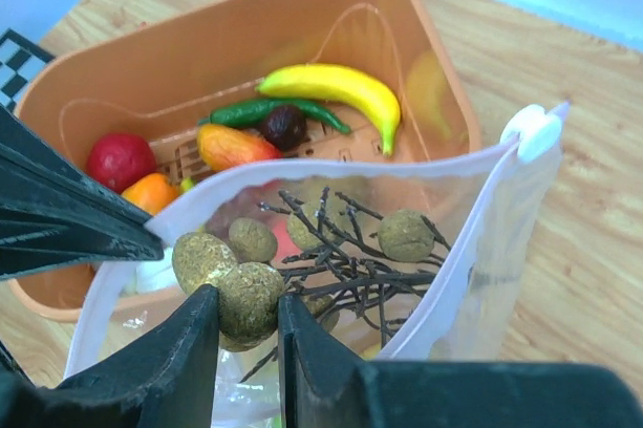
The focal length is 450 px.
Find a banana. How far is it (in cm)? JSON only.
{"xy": [321, 82], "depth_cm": 48.1}
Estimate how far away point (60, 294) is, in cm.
39.1
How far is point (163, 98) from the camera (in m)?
0.508
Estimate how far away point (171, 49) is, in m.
0.456
